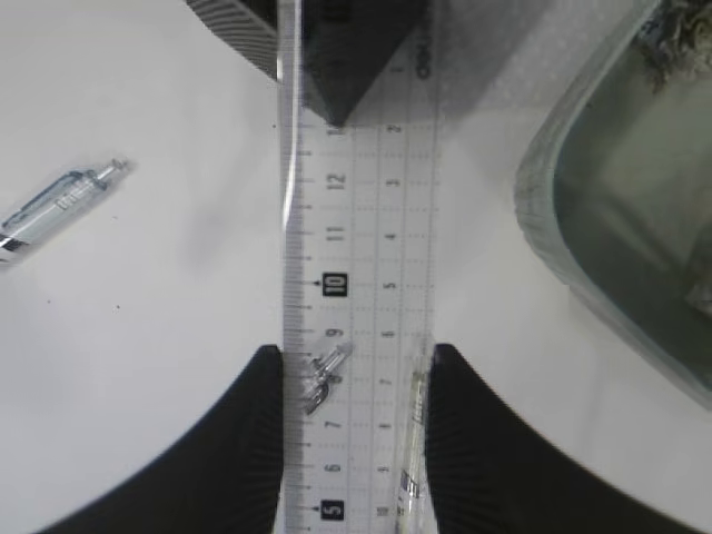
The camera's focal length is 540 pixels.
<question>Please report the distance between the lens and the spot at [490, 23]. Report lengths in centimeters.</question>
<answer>23.4</answer>
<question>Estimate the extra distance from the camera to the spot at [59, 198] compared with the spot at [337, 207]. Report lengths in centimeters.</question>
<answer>12.8</answer>
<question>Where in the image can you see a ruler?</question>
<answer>[356, 279]</answer>
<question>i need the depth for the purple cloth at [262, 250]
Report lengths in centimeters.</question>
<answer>Not found.</answer>
